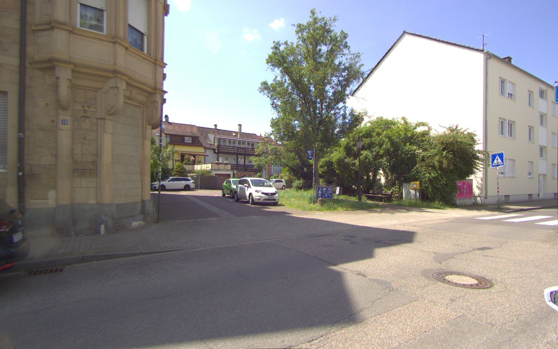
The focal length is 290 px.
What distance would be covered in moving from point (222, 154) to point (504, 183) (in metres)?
37.6

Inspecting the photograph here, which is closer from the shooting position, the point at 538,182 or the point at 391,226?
the point at 391,226

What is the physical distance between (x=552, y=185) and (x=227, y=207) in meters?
30.9

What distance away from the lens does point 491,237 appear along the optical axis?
7.46 meters

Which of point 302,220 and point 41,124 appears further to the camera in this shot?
point 302,220

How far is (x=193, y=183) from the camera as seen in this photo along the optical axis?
106ft

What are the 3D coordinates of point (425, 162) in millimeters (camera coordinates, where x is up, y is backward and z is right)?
(794, -17129, 8656)

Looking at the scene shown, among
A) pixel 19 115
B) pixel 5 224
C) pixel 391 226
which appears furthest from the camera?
pixel 391 226

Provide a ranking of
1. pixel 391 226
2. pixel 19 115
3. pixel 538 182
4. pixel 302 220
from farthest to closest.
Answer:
pixel 538 182 > pixel 302 220 > pixel 391 226 > pixel 19 115

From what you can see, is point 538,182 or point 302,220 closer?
point 302,220

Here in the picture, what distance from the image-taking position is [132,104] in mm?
8569

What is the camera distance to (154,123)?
32.5 ft

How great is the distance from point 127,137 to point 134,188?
57.9 inches

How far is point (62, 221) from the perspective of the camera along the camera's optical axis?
7.09m

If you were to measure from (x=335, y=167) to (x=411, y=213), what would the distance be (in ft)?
36.8

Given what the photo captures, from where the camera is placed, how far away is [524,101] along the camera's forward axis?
76.5 feet

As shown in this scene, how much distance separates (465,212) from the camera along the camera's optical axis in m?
13.8

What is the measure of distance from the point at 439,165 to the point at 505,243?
10.9 meters

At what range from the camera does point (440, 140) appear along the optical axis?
17068 mm

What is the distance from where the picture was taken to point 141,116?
888 centimetres

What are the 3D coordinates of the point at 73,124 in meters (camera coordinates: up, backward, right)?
(1.29, -7.30, -5.30)

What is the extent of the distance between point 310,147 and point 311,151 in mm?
1687

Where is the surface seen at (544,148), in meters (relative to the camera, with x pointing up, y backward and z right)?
(2.40, -25.57, 23.52)
